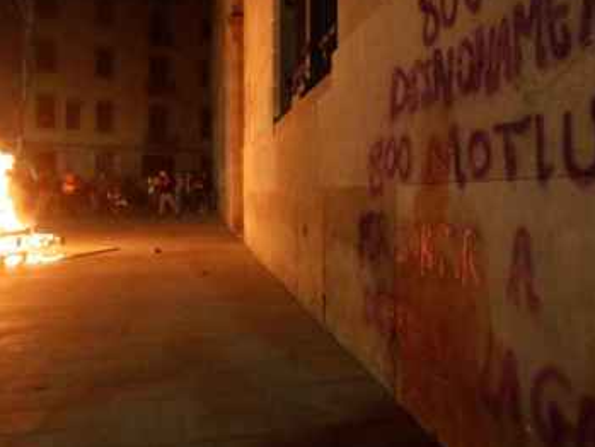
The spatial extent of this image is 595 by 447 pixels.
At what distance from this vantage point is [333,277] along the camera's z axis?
4.99 metres

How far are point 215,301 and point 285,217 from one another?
4.73 ft

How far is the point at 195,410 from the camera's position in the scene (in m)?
3.41

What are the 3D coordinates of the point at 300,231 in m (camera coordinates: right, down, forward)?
(0.04, 0.08, 6.33)

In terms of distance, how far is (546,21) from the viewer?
1.97 metres

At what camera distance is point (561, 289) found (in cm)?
194

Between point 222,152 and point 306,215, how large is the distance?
14.9 m

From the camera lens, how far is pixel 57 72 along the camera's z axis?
3548 centimetres

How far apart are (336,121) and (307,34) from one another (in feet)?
8.19

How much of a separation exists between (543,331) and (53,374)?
130 inches

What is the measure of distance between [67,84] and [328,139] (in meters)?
35.1

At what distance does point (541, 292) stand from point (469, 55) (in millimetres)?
1109

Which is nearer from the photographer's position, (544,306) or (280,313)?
(544,306)

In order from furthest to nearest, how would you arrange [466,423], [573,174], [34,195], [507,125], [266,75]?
[34,195] → [266,75] → [466,423] → [507,125] → [573,174]

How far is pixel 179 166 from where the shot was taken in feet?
129

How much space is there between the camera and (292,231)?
6820 millimetres

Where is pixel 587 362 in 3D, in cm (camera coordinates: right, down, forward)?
(92, 44, 181)

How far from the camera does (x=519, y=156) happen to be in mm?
2155

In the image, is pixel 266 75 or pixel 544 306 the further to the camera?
pixel 266 75

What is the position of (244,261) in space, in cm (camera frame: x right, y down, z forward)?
(-91, 66, 991)

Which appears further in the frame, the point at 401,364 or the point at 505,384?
the point at 401,364

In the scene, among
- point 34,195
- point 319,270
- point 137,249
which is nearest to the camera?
point 319,270

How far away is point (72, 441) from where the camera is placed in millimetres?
3034
